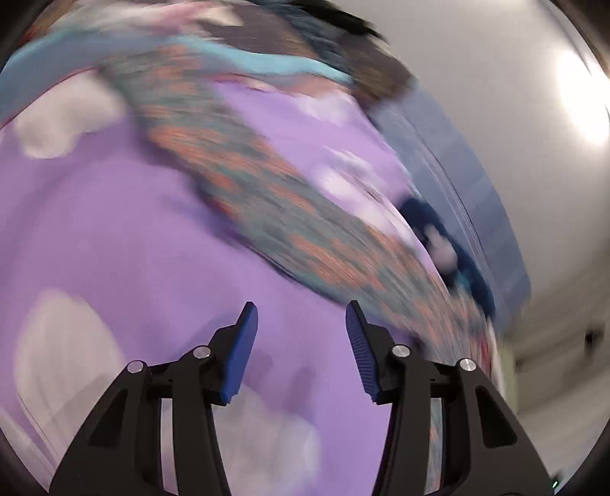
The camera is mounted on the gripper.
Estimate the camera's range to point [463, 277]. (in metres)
0.427m
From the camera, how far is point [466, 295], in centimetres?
39.7cm
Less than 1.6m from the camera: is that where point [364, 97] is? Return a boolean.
true
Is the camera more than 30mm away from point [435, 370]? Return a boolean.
true
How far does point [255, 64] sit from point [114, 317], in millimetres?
382mm
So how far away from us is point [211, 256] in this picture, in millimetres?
113mm
